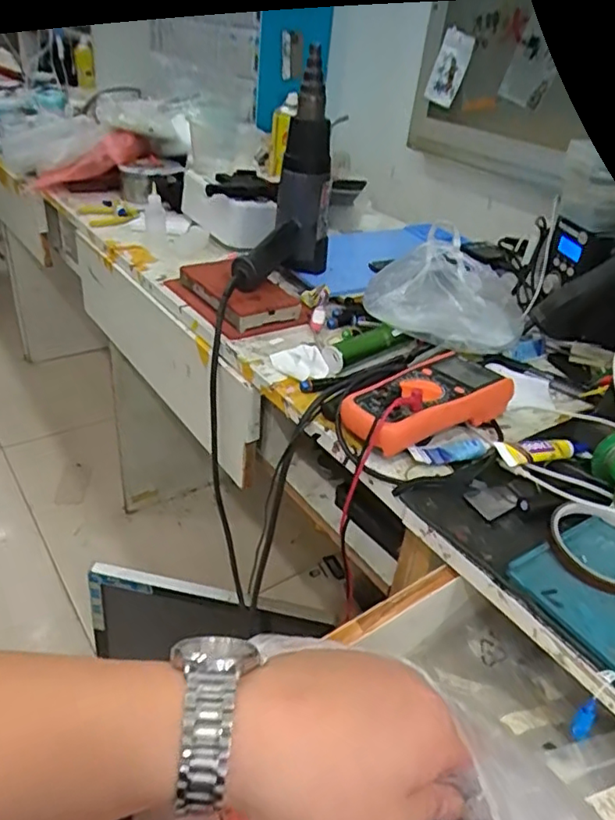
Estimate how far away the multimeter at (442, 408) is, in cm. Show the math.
Opposite edges: (347, 431), (505, 377)
Physical size: about 17.4 cm
Apparent size = sqrt((505 - 347)^2 + (431 - 377)^2) = 167 px
Focal length: about 600 px
Depth = focal length * physical size / apparent size = 600 * 17.4 / 167 = 62.5 cm
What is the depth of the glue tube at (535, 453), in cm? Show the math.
Opposite edges: (498, 456), (588, 450)
Physical size: about 8.6 cm
Apparent size = sqrt((588 - 498)^2 + (456 - 450)^2) = 90 px
Depth = focal length * physical size / apparent size = 600 * 8.6 / 90 = 57.3 cm
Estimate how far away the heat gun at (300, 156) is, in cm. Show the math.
Opposite edges: (319, 46), (237, 281)
Physical size: about 32.5 cm
Apparent size = sqrt((319 - 237)^2 + (281 - 46)^2) = 249 px
Depth = focal length * physical size / apparent size = 600 * 32.5 / 249 = 78.3 cm
